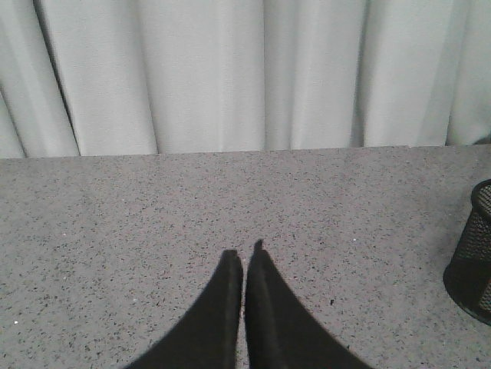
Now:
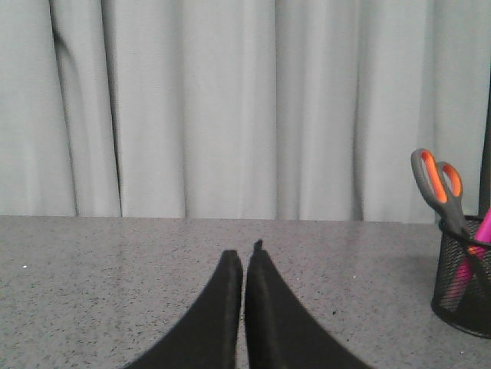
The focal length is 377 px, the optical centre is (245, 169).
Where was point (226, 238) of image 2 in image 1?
[206, 185]
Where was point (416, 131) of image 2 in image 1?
[443, 39]
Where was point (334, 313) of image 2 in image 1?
[332, 302]
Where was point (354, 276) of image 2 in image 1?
[354, 239]
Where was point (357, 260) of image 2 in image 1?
[357, 213]
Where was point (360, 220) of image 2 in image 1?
[361, 146]
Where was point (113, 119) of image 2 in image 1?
[44, 34]
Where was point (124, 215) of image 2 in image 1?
[82, 153]
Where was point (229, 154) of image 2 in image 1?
[204, 74]
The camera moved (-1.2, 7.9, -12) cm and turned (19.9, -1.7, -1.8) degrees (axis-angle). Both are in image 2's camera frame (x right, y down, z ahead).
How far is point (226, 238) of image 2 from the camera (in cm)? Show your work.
In image 1: (206, 185)
Lens distortion: small
With the camera's turn undone = (206, 185) rotated by (-19.9, 1.7, 1.8) degrees = (212, 322)
Parallax in y = 322 - 238 = 84 px
Pixels from centre = 322 - 169 = 153 px
Depth = (focal length * move down - pixels from centre * move ahead) / parallax = (377 * 7.9 - 153 * (-12)) / 84 = (2978.3 - (-1836)) / 84 = 4814.3 / 84 = 57.3 cm
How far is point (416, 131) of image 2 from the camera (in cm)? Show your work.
In image 1: (443, 39)
Lens distortion: small
With the camera's turn undone = (443, 39) rotated by (-19.9, 1.7, 1.8) degrees = (448, 180)
Parallax in y = 180 - 131 = 49 px
Pixels from centre = 180 - 169 = 11 px
Depth = (focal length * move down - pixels from centre * move ahead) / parallax = (377 * 7.9 - 11 * (-12)) / 49 = (2978.3 - (-132)) / 49 = 3110.3 / 49 = 63.5 cm
